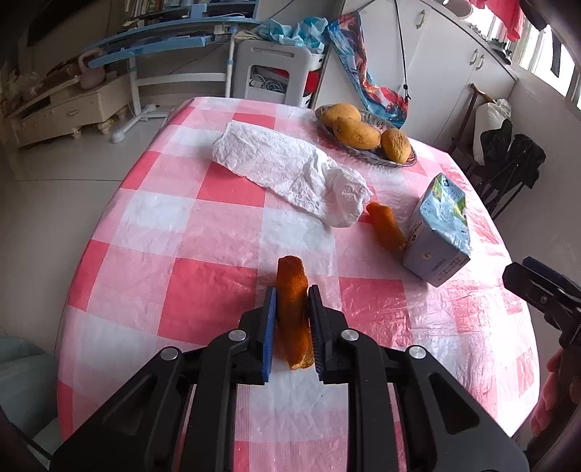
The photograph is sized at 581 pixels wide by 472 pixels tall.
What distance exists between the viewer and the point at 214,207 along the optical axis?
16.5cm

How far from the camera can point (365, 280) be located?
15.4cm

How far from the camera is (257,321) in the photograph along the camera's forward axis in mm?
91

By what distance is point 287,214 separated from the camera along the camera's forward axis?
0.175m

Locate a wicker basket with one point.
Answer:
(367, 154)

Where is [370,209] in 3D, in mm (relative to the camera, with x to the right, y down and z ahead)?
(72, -23, 187)

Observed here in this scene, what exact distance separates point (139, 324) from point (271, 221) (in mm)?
117

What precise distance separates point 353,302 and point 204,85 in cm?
138.9

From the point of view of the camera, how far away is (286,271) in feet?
0.412

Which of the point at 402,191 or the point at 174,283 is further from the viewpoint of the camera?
the point at 402,191

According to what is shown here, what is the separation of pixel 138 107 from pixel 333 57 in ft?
3.620

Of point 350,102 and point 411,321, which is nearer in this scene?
point 411,321

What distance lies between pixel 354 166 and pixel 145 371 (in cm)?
25.3

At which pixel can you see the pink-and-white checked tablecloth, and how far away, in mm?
(203, 254), 140 mm

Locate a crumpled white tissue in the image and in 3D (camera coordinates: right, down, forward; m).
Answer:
[290, 174], at (0.002, -0.055, 0.196)

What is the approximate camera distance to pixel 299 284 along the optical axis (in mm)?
119

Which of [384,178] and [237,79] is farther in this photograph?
[237,79]

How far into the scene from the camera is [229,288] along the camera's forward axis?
0.131m

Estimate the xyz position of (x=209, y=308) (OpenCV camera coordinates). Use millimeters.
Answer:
(-46, 42, 120)

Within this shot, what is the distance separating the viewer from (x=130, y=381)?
0.047 m
